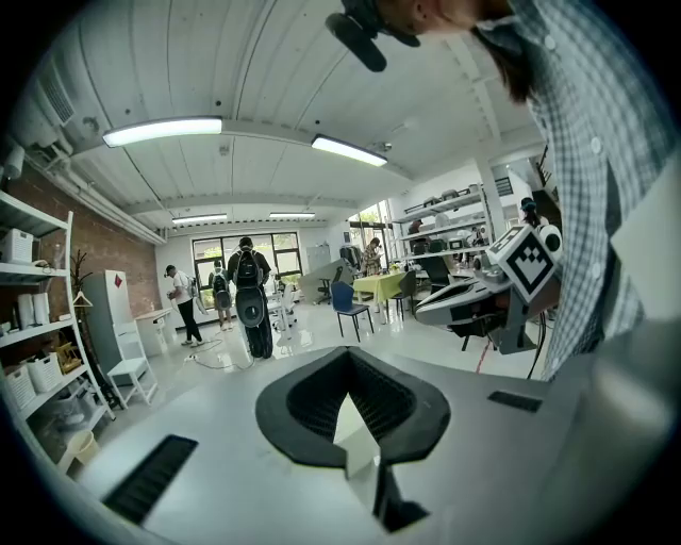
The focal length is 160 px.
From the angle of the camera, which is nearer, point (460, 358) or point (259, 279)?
point (460, 358)

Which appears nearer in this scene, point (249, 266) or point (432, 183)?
point (249, 266)

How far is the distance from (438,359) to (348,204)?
4.263m

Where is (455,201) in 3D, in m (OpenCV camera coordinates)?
(1.879, -1.176, 2.279)

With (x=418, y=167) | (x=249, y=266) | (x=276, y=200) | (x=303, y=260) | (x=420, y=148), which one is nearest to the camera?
(x=249, y=266)

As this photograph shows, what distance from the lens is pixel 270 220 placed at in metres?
4.895

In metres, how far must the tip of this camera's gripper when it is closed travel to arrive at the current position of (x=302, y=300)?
5.590

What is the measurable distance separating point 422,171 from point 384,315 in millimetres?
3090

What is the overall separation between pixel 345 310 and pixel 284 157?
255.1 cm

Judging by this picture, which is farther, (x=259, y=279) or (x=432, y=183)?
(x=432, y=183)

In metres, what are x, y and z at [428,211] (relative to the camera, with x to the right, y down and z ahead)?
(1.620, -1.163, 2.811)

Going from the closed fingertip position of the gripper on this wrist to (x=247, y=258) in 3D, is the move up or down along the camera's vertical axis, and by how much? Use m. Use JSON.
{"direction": "up", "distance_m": 0.215}

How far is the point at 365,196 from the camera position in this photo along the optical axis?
4237mm

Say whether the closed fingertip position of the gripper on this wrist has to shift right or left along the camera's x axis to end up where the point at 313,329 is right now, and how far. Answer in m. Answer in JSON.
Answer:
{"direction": "left", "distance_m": 0.585}

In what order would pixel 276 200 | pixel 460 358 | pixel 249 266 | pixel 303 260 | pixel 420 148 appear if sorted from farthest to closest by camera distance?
pixel 303 260 → pixel 276 200 → pixel 420 148 → pixel 249 266 → pixel 460 358

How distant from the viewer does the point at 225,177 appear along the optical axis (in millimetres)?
2164

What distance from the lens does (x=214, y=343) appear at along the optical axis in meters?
2.457

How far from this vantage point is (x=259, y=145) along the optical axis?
68.21 inches

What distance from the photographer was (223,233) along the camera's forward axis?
427.2 cm

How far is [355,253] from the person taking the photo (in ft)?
19.814

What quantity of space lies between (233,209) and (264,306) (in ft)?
10.295

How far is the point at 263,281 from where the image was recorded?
6.434 feet

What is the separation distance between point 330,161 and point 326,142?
1.001 metres

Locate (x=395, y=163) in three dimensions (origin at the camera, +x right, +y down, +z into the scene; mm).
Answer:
(989, -2114, 2729)

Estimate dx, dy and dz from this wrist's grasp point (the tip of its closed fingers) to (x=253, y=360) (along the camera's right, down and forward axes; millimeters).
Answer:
(-1260, 1178, 1764)

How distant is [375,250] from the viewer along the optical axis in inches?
133.12

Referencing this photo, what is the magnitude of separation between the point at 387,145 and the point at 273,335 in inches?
140.01
